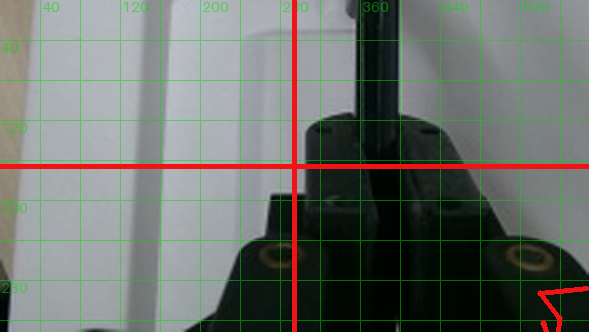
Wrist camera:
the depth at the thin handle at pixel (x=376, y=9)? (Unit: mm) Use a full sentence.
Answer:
The distance from the camera to the thin handle at pixel (x=376, y=9) is 87 mm.
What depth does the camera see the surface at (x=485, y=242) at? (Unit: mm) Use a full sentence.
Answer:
Relative to the camera, the surface at (x=485, y=242) sits at a depth of 73 mm.
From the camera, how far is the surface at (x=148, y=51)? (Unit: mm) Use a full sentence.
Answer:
From the lens, the surface at (x=148, y=51) is about 135 mm away.
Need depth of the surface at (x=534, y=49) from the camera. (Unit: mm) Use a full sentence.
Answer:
The estimated depth of the surface at (x=534, y=49) from the camera is 118 mm.
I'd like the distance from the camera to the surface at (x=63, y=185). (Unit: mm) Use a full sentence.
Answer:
In this image, the depth of the surface at (x=63, y=185) is roughly 137 mm.
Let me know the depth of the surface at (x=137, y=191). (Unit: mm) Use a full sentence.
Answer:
The surface at (x=137, y=191) lies at roughly 134 mm from the camera.
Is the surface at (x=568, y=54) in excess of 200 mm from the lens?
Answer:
No
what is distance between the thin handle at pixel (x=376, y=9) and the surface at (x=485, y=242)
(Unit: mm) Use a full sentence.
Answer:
Taking depth into account, the thin handle at pixel (x=376, y=9) and the surface at (x=485, y=242) are 38 mm apart.
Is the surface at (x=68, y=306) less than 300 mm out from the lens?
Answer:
Yes
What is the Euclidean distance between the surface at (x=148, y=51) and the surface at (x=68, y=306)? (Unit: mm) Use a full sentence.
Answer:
The real-world distance between the surface at (x=148, y=51) and the surface at (x=68, y=306) is approximately 60 mm.
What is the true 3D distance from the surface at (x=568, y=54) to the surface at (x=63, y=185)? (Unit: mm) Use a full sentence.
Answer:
The distance from the surface at (x=568, y=54) to the surface at (x=63, y=185) is 115 mm.
